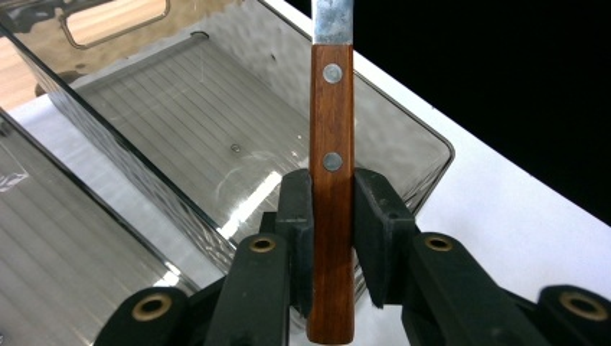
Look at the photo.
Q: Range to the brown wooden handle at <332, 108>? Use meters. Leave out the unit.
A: 0.085
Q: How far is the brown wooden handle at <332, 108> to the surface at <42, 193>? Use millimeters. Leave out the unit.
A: 223
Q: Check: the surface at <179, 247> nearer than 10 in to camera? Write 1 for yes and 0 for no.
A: 1
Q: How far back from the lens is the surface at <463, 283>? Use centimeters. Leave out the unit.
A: 5.6
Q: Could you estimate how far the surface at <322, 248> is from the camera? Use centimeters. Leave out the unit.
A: 8.9
